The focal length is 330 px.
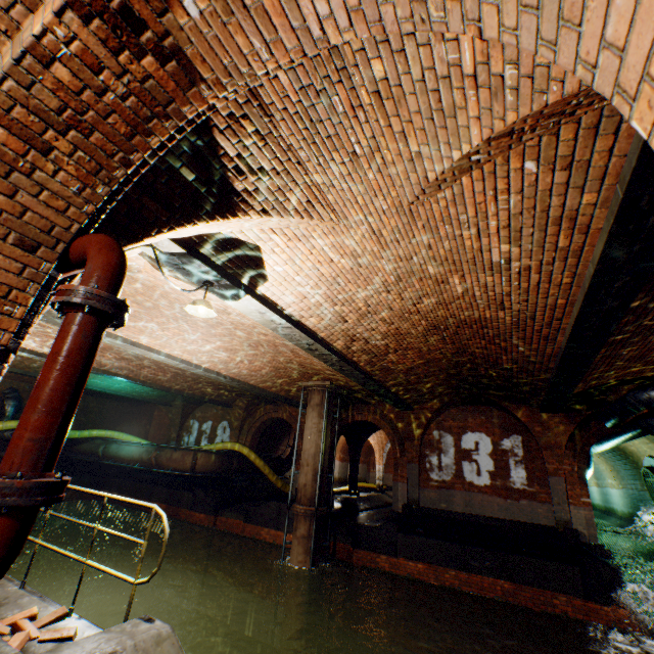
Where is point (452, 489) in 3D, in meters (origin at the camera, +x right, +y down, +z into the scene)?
(4.94, 6.44, 12.91)

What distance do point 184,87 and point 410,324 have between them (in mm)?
5617

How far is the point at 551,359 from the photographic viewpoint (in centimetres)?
697

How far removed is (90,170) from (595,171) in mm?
3881

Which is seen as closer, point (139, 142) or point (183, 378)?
point (139, 142)

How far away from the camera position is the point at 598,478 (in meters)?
26.2

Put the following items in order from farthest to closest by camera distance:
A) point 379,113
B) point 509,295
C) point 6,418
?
point 6,418, point 509,295, point 379,113

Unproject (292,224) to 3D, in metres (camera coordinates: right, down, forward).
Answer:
(-0.43, -1.28, 4.08)

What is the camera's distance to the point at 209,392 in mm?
16141

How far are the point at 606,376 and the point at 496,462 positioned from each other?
19.6 ft

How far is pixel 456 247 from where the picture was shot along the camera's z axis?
14.0 ft

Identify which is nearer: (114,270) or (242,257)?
(114,270)

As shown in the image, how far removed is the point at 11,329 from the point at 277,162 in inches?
100

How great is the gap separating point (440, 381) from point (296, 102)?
962cm

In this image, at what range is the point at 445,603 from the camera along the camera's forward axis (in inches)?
392

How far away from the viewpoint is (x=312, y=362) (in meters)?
9.61

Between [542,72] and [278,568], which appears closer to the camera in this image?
[542,72]

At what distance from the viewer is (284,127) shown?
2.98 m

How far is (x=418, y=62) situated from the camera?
228 cm

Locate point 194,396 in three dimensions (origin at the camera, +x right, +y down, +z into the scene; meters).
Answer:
(-6.49, 3.43, 16.03)

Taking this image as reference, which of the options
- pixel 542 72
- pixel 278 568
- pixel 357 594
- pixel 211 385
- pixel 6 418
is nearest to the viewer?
pixel 542 72

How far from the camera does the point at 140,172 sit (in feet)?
8.28

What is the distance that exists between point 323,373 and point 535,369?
6.06 metres
